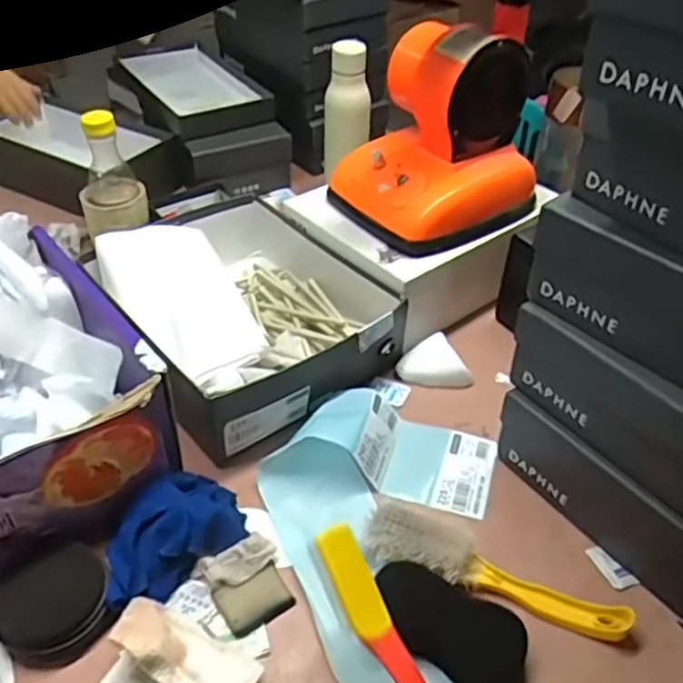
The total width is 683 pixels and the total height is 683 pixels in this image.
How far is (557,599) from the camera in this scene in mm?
596

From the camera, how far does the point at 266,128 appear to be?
1076 millimetres

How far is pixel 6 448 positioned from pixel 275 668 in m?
0.281

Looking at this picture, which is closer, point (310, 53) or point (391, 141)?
point (391, 141)

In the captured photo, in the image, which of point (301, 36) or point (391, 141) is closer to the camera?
point (391, 141)

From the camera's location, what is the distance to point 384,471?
0.700 meters

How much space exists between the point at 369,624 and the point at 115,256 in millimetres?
513

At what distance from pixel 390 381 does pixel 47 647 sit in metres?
0.422

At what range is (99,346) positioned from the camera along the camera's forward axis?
650mm

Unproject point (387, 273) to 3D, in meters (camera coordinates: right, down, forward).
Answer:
(0.050, -0.074, 0.770)

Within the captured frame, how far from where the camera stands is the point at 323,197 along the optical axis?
871 mm

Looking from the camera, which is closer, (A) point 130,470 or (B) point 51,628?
(B) point 51,628

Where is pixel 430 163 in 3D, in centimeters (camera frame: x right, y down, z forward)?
(10.1, -20.3, 80.2)

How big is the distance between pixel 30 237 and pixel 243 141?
0.412 m

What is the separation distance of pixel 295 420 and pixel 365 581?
0.241 m

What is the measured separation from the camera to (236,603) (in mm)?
587

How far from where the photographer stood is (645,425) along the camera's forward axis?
0.554m

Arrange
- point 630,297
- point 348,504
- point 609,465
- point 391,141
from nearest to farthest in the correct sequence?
point 630,297
point 609,465
point 348,504
point 391,141

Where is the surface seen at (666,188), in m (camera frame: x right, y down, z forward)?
(0.225, -0.106, 0.488)

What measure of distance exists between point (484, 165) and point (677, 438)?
393mm

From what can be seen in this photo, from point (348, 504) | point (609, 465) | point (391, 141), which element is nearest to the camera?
point (609, 465)

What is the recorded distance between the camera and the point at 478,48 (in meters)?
0.736

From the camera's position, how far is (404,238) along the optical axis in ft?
2.571
